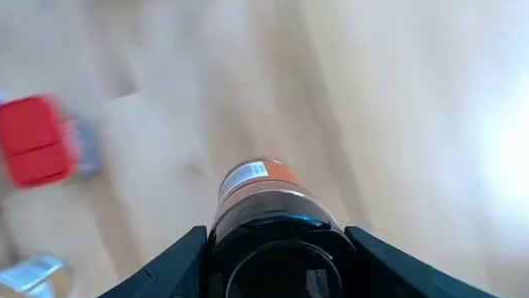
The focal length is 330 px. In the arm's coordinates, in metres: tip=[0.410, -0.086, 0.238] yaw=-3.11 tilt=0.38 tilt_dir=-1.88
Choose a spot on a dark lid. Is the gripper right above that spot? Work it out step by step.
Dark lid: at (276, 275)
Spot straight below the gripper: (277, 240)
Gap right in the image: about -0.005 m
Gap up in the image: about -0.004 m
Image right, in the arm's axes = (cos(yaw), sin(yaw)) = (cos(-3.11), sin(-3.11)) = (-1.000, -0.032)
Image up, in the arm's axes = (-sin(yaw), cos(yaw)) = (0.032, -1.000)
Move = gap right * image right + gap up * image up = -0.005 * (-1.000, -0.032) + (-0.004) * (0.032, -1.000) = (0.005, 0.004) m
New position = tip + move = (0.410, -0.086) + (0.005, 0.004) = (0.415, -0.082) m
Length of the move = sqrt(0.005^2 + 0.004^2) = 0.006 m
Lined up (within 0.02 m)? 0.006 < 0.02, so yes
